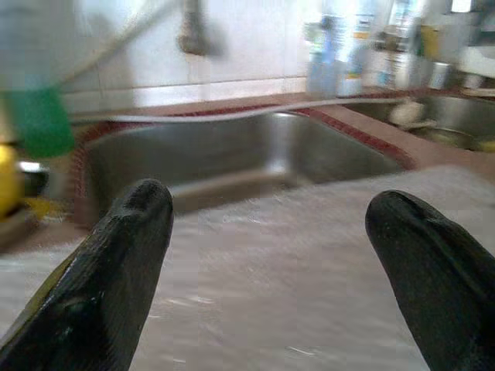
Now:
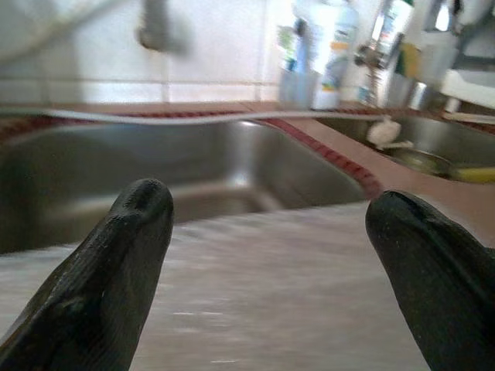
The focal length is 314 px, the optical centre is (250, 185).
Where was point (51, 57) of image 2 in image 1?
[109, 70]
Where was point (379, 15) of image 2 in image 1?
[394, 3]
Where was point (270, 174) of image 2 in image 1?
[304, 159]
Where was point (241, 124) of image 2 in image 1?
[275, 115]
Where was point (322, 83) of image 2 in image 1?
[347, 72]
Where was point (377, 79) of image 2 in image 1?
[397, 62]
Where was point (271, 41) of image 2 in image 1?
[298, 37]
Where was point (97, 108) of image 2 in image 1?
[148, 111]
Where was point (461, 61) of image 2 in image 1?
[479, 38]
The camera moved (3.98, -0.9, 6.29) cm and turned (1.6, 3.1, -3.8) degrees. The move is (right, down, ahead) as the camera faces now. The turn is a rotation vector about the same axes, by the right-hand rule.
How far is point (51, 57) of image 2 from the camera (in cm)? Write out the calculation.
In image 1: (109, 70)
Lens distortion: small
Without the rotation = (109, 70) rotated by (-1.6, -3.1, 3.8) degrees = (98, 67)
Disparity in x = 98 - 51 = 47 px
Pixels from centre = 98 - 250 = -152 px
Depth = (focal length * move right - pixels from centre * move ahead) / disparity = (314 * 3.98 - (-152) * 6.29) / 47 = (1249.72 - (-956.08)) / 47 = 2205.8 / 47 = 46.9 cm
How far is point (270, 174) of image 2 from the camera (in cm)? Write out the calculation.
In image 1: (304, 159)
Lens distortion: small
Without the rotation = (304, 159) rotated by (-1.6, -3.1, 3.8) degrees = (288, 171)
Disparity in x = 288 - 270 = 18 px
Pixels from centre = 288 - 250 = 38 px
Depth = (focal length * move right - pixels from centre * move ahead) / disparity = (314 * 3.98 - 38 * 6.29) / 18 = (1249.72 - 239.02) / 18 = 1010.7 / 18 = 56.2 cm
